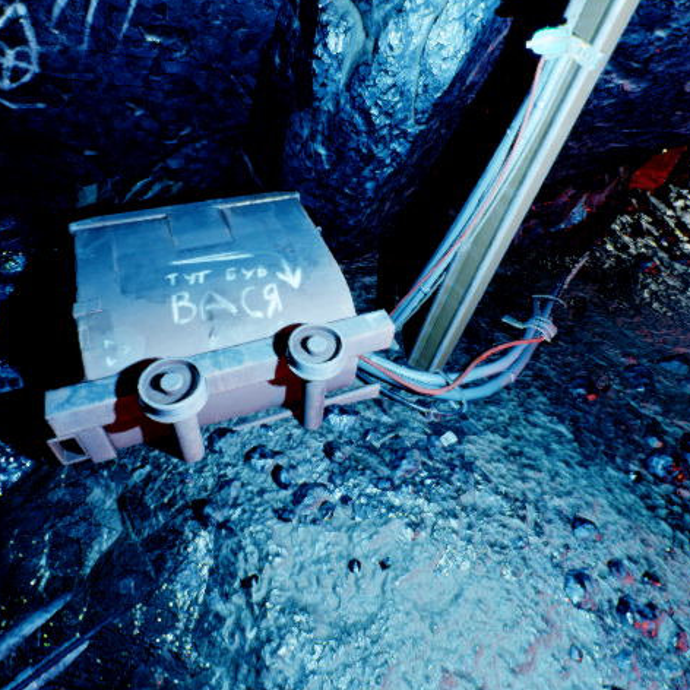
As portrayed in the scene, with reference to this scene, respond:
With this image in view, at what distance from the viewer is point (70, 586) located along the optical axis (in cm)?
199

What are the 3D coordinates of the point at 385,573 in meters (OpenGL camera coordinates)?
(0.18, -1.00, -2.17)

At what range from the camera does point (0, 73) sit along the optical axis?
7.07 feet

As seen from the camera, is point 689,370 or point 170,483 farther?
point 689,370

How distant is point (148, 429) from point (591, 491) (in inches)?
92.7

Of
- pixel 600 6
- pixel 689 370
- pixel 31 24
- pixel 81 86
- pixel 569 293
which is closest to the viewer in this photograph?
pixel 600 6

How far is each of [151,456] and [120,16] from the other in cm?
210

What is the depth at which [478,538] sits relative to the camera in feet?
7.67

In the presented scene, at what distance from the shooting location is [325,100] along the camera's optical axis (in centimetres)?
238

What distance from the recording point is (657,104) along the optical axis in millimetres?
2670

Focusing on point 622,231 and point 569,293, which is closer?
point 569,293

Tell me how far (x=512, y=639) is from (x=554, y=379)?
5.69 ft

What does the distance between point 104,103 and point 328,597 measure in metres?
2.75

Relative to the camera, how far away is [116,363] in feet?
6.91

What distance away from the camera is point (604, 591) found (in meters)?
2.25

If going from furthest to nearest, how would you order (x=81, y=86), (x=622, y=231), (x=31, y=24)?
(x=622, y=231)
(x=81, y=86)
(x=31, y=24)

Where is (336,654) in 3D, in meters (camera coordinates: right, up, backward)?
(-0.03, -1.18, -1.91)

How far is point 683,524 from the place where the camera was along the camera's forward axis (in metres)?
2.59

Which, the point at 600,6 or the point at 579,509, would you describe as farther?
the point at 579,509

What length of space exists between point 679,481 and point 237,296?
2.67 m

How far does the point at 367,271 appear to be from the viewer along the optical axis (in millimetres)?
3939

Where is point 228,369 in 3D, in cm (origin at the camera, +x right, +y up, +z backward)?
(-54, -10, -216)

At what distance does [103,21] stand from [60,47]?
267mm
